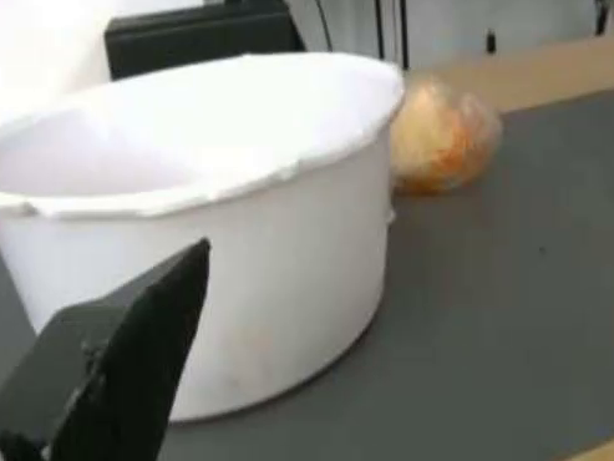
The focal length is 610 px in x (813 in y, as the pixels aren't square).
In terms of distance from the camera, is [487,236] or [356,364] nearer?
[356,364]

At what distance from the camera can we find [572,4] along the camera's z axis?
3.31 metres

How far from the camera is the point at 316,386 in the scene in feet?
1.00

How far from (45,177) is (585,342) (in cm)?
31.9

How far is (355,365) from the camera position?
1.027 ft

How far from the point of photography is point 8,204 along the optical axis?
26.2 centimetres

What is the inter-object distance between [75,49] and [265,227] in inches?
24.79

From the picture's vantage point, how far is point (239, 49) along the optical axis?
28.22 inches

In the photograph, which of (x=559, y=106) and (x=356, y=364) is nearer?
(x=356, y=364)

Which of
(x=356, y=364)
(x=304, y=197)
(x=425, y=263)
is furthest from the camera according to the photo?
(x=425, y=263)

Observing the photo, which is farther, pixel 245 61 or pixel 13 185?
pixel 245 61

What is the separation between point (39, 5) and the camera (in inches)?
31.04

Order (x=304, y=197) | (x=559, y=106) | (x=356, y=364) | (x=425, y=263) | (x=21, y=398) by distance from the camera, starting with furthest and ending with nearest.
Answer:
(x=559, y=106)
(x=425, y=263)
(x=356, y=364)
(x=304, y=197)
(x=21, y=398)

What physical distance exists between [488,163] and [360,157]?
26.4 cm

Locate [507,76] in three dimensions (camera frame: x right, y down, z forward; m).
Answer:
(0.261, -0.150, 0.764)

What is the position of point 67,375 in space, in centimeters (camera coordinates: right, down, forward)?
(-3.5, 1.6, 9.4)

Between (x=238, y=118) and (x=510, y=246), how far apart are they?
20.3 centimetres

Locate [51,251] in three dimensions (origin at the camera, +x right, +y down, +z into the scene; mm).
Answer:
(-106, 7, 271)

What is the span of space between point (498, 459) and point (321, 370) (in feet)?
0.34

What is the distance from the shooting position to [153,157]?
43.9cm

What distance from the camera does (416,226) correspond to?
434 mm

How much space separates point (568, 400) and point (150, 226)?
0.632 feet

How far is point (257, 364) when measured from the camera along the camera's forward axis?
11.39 inches
